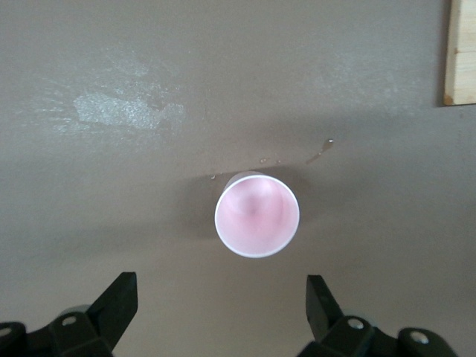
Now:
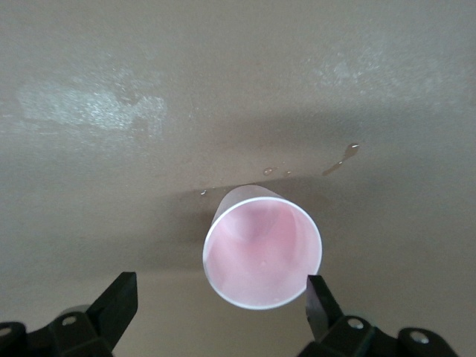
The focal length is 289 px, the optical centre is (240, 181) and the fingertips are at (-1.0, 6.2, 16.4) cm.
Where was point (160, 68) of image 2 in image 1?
[181, 82]
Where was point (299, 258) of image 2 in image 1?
[284, 223]
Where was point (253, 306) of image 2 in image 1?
[251, 254]
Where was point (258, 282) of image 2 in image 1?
[255, 242]
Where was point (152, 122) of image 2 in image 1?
[174, 123]
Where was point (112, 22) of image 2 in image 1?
[145, 49]
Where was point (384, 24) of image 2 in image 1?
[352, 47]
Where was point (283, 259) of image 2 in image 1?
[273, 224]
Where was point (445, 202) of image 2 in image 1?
[405, 186]
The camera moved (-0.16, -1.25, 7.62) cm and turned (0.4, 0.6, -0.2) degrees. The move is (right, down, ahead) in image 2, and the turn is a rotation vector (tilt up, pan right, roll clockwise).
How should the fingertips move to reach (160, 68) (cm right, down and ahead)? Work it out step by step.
Match in image 1: (181, 82)
Lens distortion: small
With the camera's turn undone = (181, 82) rotated by (-0.4, -0.6, 0.2) degrees = (178, 84)
Shift in x = 178 - 160 = 18 px
Pixels from centre = 178 - 240 = -62 px
Depth = (focal length × move right - pixels from centre × move ahead) / shift = (289 × (-0.16) - (-62) × 7.62) / 18 = (-46.24 - (-472.44)) / 18 = 426.2 / 18 = 23.7 cm
Right of the camera = (x - centre x) × depth / focal length = (160 - 240) × 23.7 / 289 = -6.6 cm
Down from the camera = (y - centre y) × depth / focal length = (68 - 181) × 23.7 / 289 = -9.3 cm
From the fingertips = (right, down, depth) - fingertips = (-6.6, -9.3, 23.7) - (-1.0, 6.2, 16.4) = (-5.6, -15.5, 7.3) cm
Between the fingers? no
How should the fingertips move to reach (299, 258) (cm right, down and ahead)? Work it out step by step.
Match in image 1: (284, 223)
Lens distortion: small
With the camera's turn undone = (284, 223) rotated by (-0.4, -0.6, 0.2) degrees = (281, 225)
Shift in y = 225 - 258 = -33 px
Pixels from centre = 225 - 181 = 44 px
Depth = (focal length × move down - pixels from centre × move ahead) / shift = (289 × (-1.25) - 44 × 7.62) / (-33) = (-361.25 - 335.28) / (-33) = -696.53 / (-33) = 21.1 cm
Right of the camera = (x - centre x) × depth / focal length = (299 - 240) × 21.1 / 289 = 4.3 cm
Down from the camera = (y - centre y) × depth / focal length = (258 - 181) × 21.1 / 289 = 5.6 cm
From the fingertips = (right, down, depth) - fingertips = (4.3, 5.6, 21.1) - (-1.0, 6.2, 16.4) = (5.3, -0.6, 4.7) cm
Between the fingers? no
